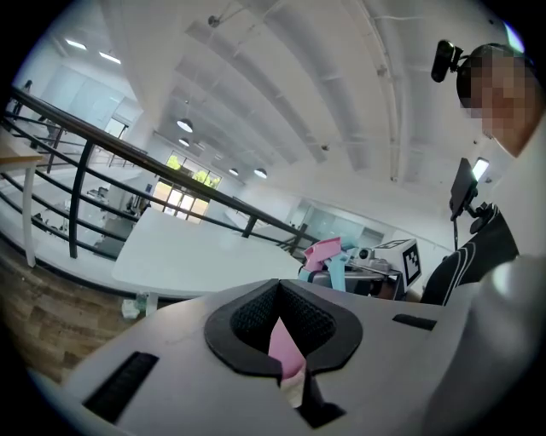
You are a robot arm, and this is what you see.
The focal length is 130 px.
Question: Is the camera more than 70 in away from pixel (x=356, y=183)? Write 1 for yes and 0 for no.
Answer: 1

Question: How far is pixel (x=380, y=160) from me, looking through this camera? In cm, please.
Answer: 277.9 cm.

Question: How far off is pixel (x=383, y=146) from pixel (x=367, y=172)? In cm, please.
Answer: 127.0 cm.

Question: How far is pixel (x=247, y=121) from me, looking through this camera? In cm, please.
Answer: 395.7 cm.

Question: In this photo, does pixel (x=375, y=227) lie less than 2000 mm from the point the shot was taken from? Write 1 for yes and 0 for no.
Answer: 0

